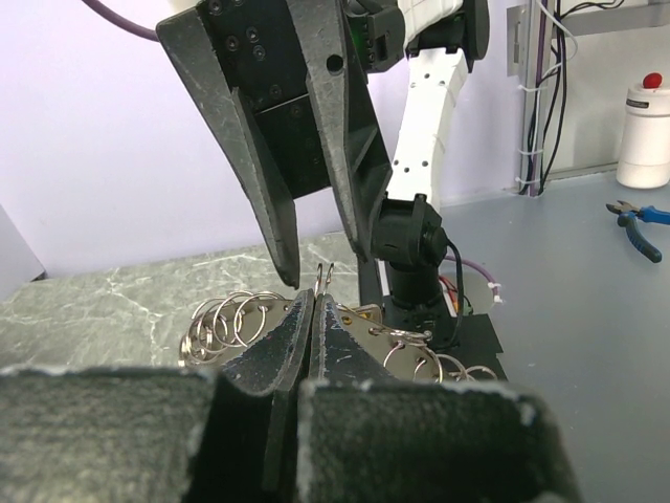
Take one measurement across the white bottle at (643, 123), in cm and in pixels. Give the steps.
True size: about 17.0 cm
Edge pixels: (643, 81), (643, 188)
Apparent size = 188 - 81 = 107 px
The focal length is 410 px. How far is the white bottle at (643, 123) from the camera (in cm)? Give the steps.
Distance = focal length * true size / apparent size = 410 * 17.0 / 107 = 65.1 cm
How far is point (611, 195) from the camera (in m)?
0.69
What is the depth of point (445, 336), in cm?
47.8
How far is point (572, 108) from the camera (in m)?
0.76
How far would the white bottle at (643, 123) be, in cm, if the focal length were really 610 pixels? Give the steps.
Distance = focal length * true size / apparent size = 610 * 17.0 / 107 = 96.9 cm
